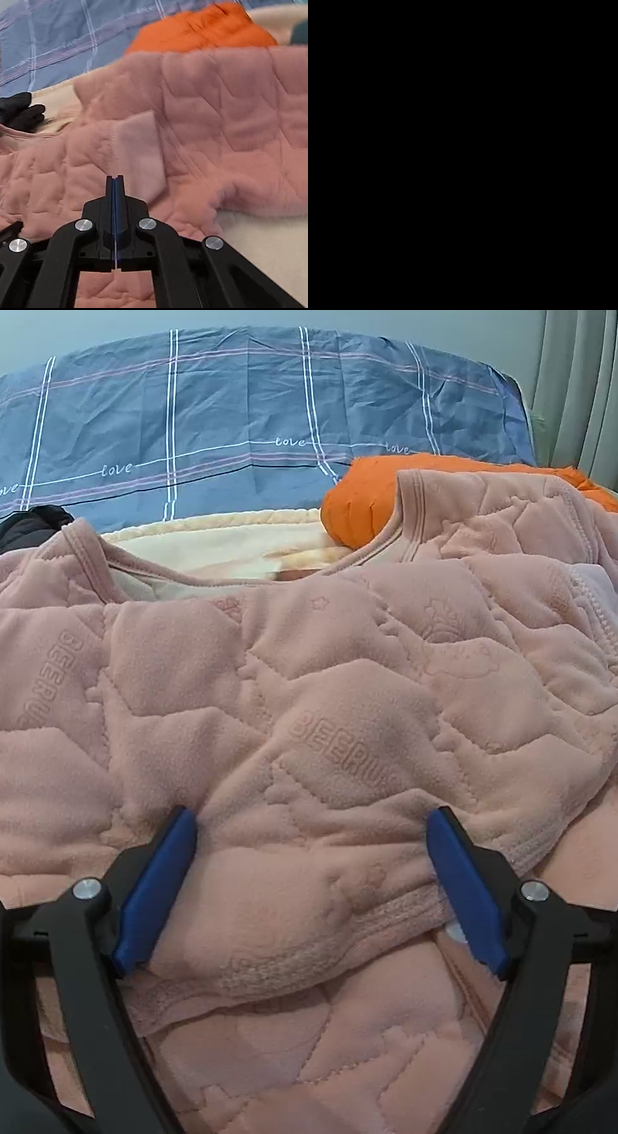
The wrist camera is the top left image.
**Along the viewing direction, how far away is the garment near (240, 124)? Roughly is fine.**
17 cm.

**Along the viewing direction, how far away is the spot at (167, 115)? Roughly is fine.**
20 cm.

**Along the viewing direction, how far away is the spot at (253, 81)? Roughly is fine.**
16 cm.

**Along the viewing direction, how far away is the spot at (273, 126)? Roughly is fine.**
16 cm.

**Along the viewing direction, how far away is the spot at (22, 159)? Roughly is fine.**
26 cm.

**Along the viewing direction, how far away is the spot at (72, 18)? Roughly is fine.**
76 cm.

